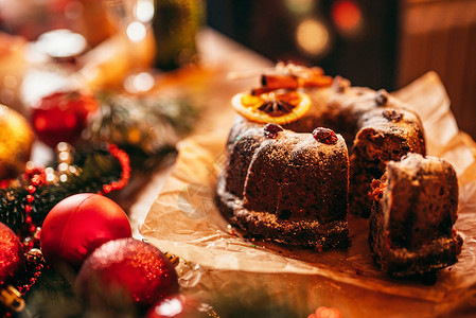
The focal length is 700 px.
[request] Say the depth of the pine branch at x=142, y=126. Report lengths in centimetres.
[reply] 79.4 cm.
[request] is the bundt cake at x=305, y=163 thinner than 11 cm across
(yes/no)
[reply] No.
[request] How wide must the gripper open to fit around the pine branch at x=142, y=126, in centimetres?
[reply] Close to 11.7 cm.
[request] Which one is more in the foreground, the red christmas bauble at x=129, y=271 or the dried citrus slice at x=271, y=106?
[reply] It's the red christmas bauble.
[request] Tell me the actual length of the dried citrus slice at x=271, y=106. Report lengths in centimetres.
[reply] It's about 7.2 cm long.
